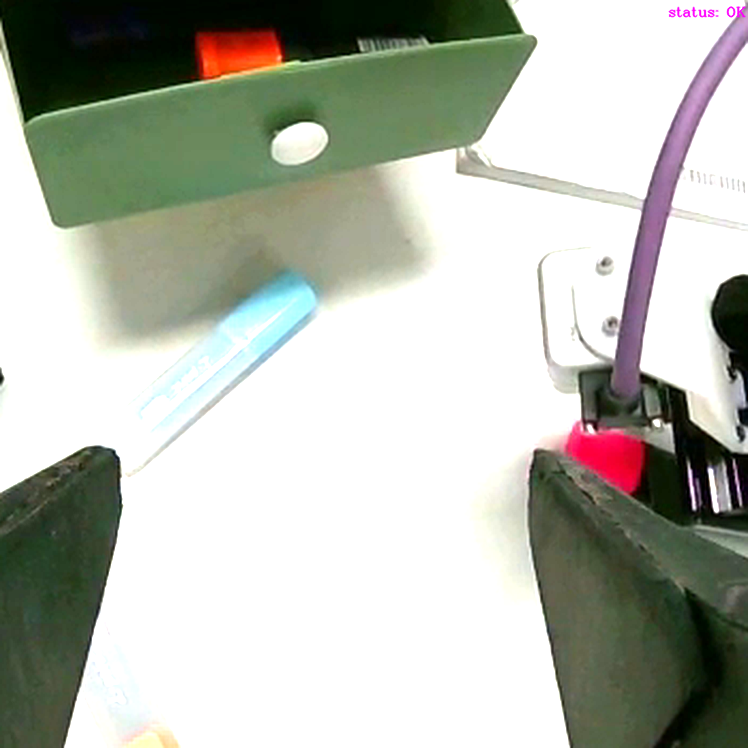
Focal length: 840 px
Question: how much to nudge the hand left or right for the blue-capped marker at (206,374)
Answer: 59 millimetres to the left

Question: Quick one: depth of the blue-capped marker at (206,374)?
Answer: 369 millimetres

